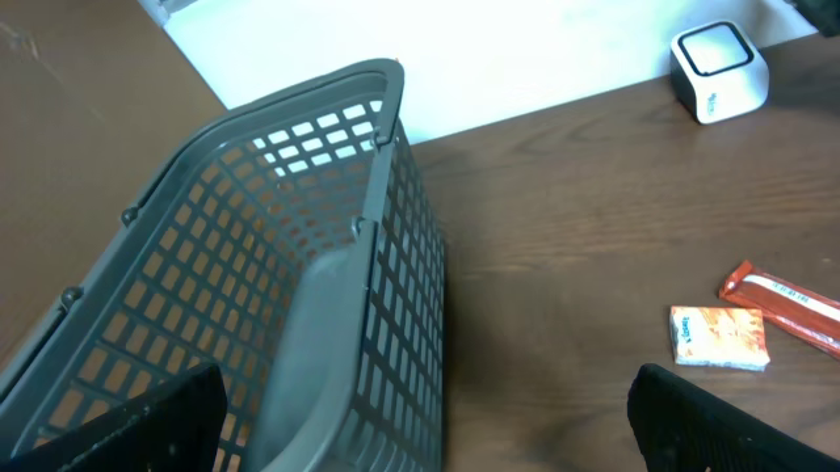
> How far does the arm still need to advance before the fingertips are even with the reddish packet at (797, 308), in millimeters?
246 millimeters.
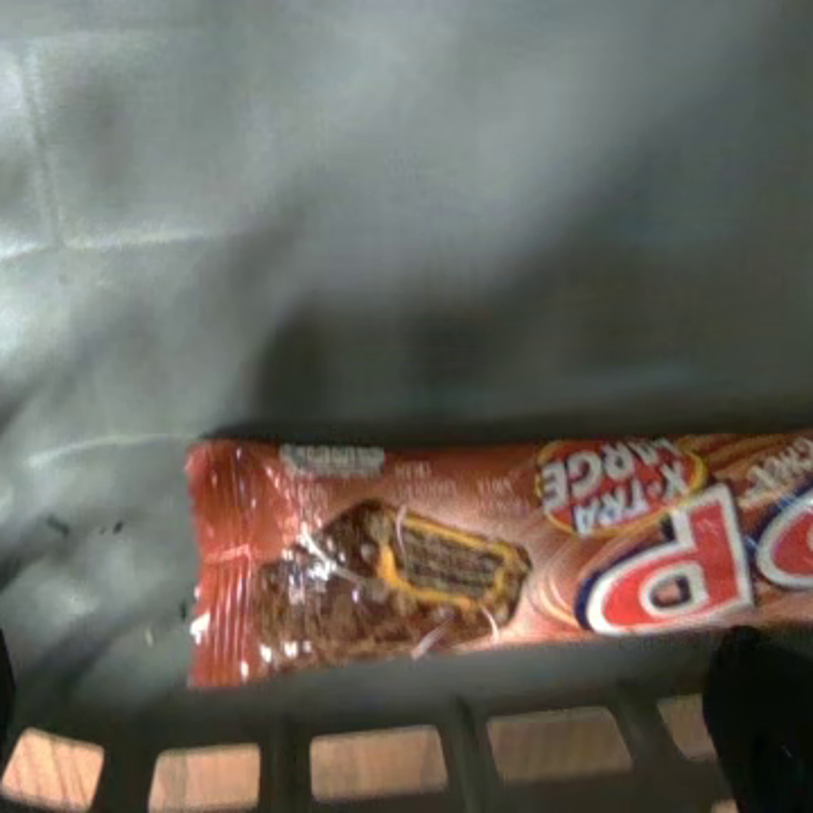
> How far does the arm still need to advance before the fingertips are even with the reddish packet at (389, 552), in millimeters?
39 millimeters.
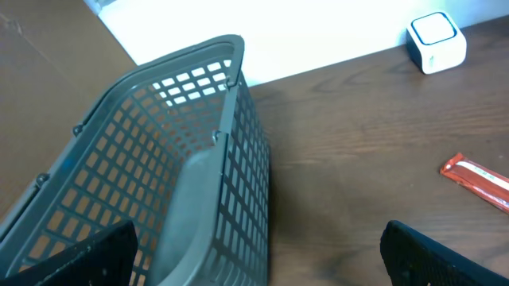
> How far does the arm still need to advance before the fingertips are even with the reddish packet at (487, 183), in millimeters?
246 millimeters.
